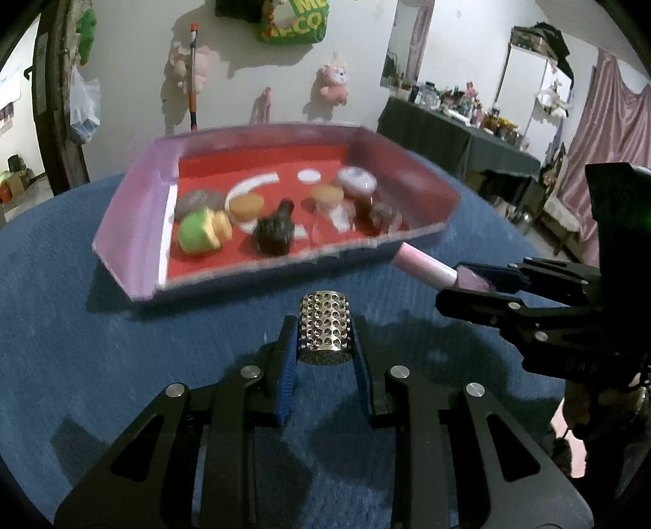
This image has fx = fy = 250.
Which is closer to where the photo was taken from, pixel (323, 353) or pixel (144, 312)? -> pixel (323, 353)
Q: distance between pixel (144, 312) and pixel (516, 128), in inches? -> 91.2 inches
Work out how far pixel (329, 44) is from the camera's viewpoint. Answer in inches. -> 38.5 inches
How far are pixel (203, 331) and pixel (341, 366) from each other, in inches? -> 3.9 inches
